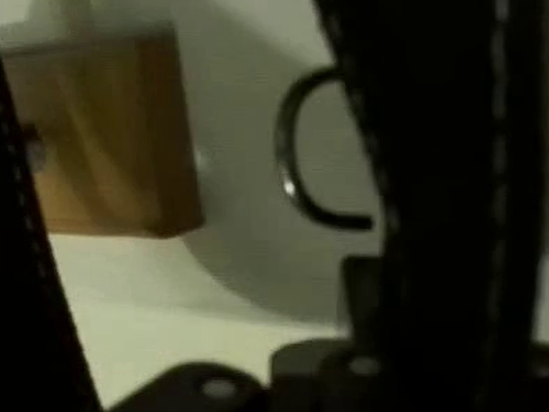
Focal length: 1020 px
### Which is farther from the spot the photo was taken from, the spot at pixel [286, 224] or the strap @ [438, 56]?
A) the strap @ [438, 56]
B) the spot at pixel [286, 224]
B) the spot at pixel [286, 224]

### How far from the camera would you say the curved hook @ [287, 151] is?
A) 7.4 cm
B) 12.1 cm
C) 33.1 cm
D) 20.0 cm
D) 20.0 cm

### What is the distance between the strap @ [438, 56] and the curved hook @ [287, 151], measured point to point?
A) 2.6 cm
B) 8.9 cm
C) 4.8 cm
D) 1.4 cm
B) 8.9 cm

### what is distance between the spot at pixel [176, 171] and the spot at pixel [286, 224]
A) 2.6 cm
B) 4.9 cm
C) 17.6 cm
D) 9.3 cm
A) 2.6 cm

### How far back from the lens is the spot at pixel [151, 158]?
A) 20.9 cm
B) 37.7 cm
C) 11.6 cm
A) 20.9 cm

### If I'm looking through this camera, how far away is the spot at pixel [295, 254]?
A) 20.9 cm
B) 35.3 cm
C) 12.4 cm
D) 7.3 cm
A) 20.9 cm

### What depth does the camera see the spot at pixel [212, 210] at?
A) 21.8 cm
B) 10.0 cm
A) 21.8 cm

### How far is the spot at pixel [301, 150] from where the picture was taken?
A) 32.9 cm
B) 12.1 cm
C) 19.9 cm
C) 19.9 cm

